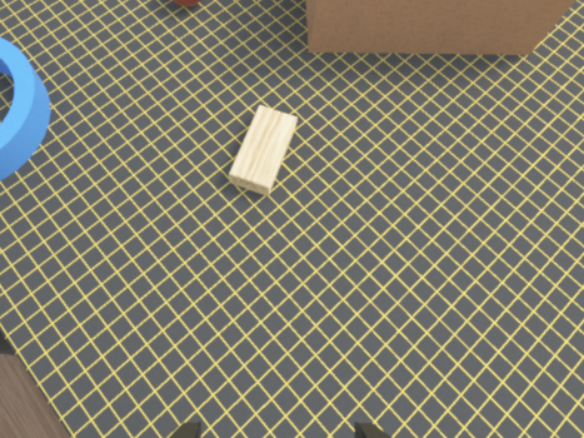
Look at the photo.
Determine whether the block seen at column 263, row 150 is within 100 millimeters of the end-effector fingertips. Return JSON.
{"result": false}
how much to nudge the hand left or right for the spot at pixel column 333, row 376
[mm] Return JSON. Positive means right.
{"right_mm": 37}
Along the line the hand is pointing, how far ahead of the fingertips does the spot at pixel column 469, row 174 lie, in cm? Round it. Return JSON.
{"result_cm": 16}
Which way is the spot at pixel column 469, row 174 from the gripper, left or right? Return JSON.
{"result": "right"}
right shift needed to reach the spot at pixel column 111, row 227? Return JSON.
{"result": false}
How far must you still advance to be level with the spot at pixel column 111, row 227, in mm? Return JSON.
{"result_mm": 148}
